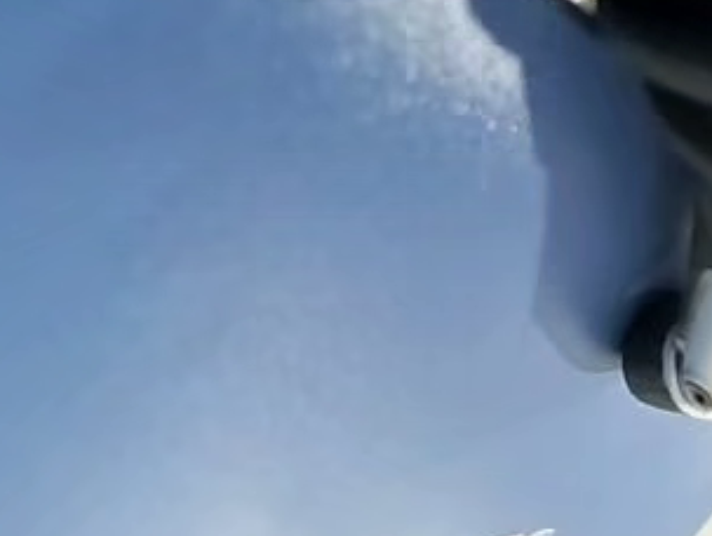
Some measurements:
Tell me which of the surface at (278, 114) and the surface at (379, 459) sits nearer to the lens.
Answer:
the surface at (278, 114)
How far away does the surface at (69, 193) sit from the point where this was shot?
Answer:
7 centimeters
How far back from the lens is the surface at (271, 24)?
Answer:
7 centimeters
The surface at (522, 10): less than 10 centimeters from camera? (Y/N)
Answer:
Y
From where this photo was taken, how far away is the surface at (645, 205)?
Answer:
10 centimeters
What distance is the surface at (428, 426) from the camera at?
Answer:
11 centimeters
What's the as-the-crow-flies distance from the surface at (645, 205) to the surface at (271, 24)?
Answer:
6 centimeters
